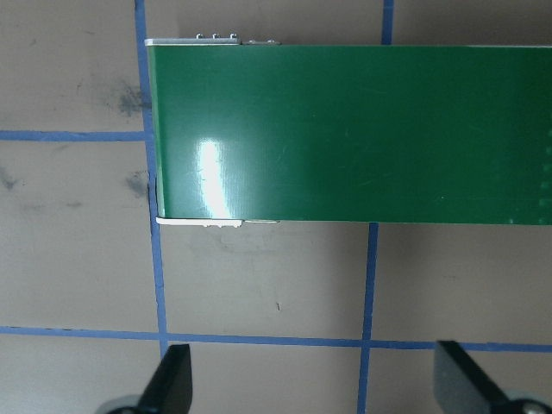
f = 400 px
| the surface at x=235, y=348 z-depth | 19 inches. |
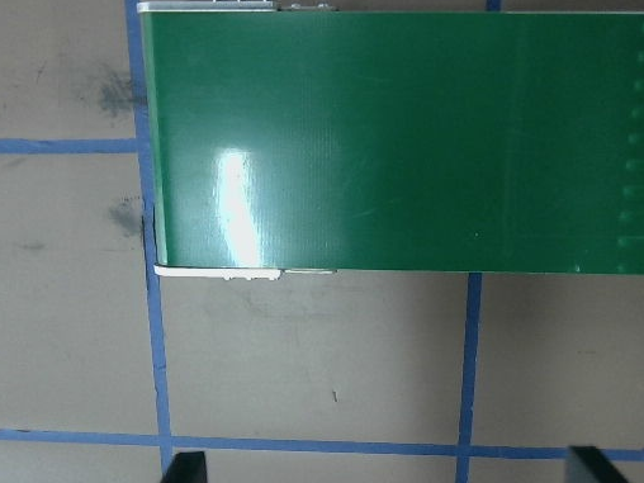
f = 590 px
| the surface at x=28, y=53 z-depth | 16 inches. |
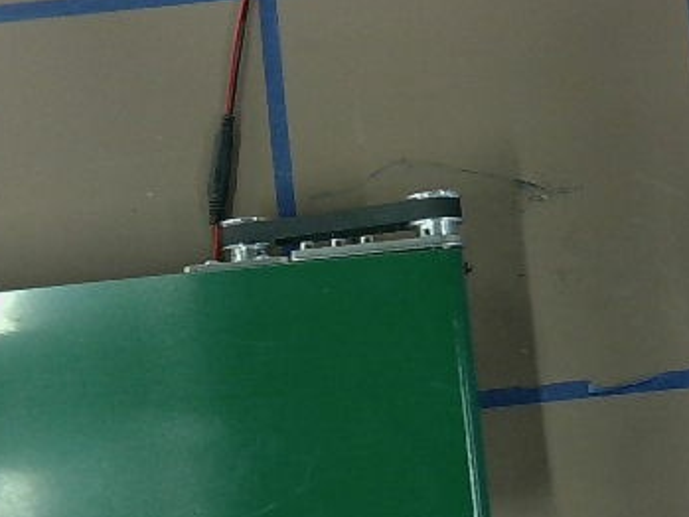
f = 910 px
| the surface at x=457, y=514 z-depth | 16 inches. |
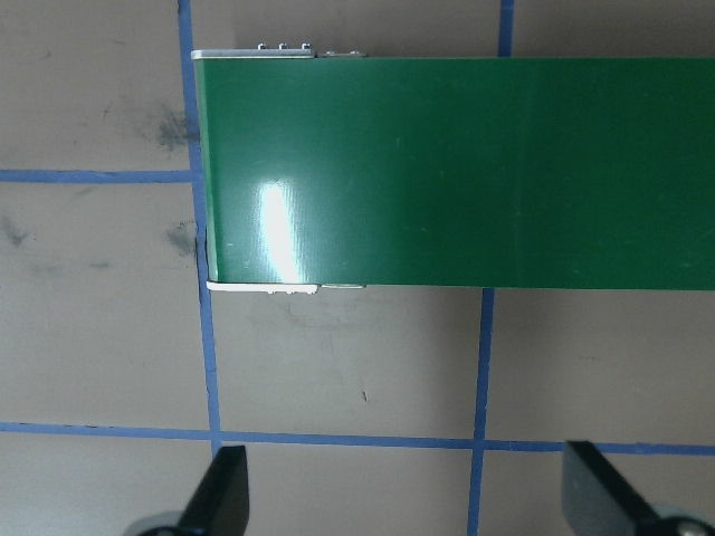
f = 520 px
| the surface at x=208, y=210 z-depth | 14 inches. |
